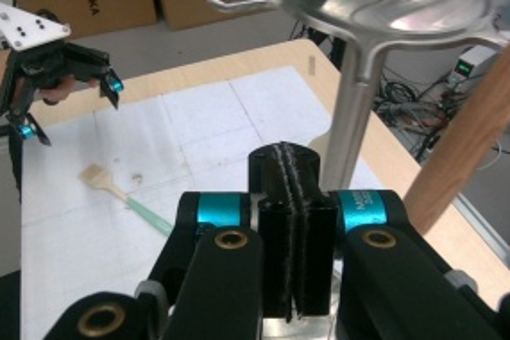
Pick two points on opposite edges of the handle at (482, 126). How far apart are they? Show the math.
Actual size ≈ 1.5 cm
Endpoints: (461, 111), (496, 136)
Size in pixels = √((496 − 461)² + (136 − 111)²) = 43 px
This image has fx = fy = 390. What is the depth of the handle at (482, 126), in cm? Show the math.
Distance = focal length × actual size / size in pixels = 390 × 1.5 / 43 = 13.6 cm
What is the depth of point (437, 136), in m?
1.447
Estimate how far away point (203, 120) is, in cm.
66.5
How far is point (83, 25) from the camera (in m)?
1.927
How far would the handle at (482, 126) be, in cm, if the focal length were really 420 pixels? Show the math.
Distance = focal length × actual size / size in pixels = 420 × 1.5 / 43 = 14.7 cm
